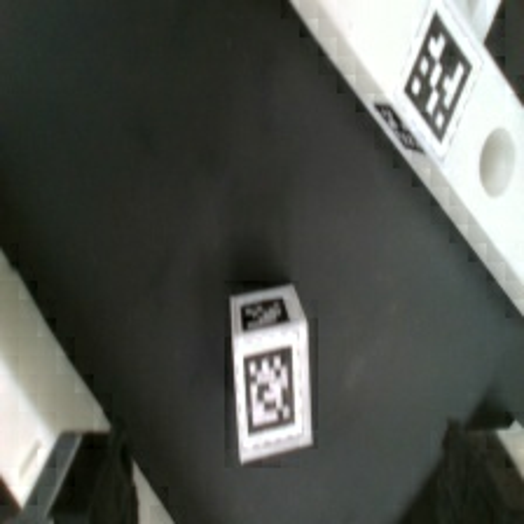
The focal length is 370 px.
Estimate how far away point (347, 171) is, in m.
0.171
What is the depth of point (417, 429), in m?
0.194
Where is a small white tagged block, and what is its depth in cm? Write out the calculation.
Position in the image: (270, 326)
Edge pixels: (234, 376), (306, 371)
Span in the image = √((306 − 234)² + (376 − 371)²) = 72 px
Real span ≈ 2.9 cm
Depth = focal length × real span / span in the image = 370 × 2.9 / 72 = 14.9 cm
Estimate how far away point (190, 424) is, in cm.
17.9
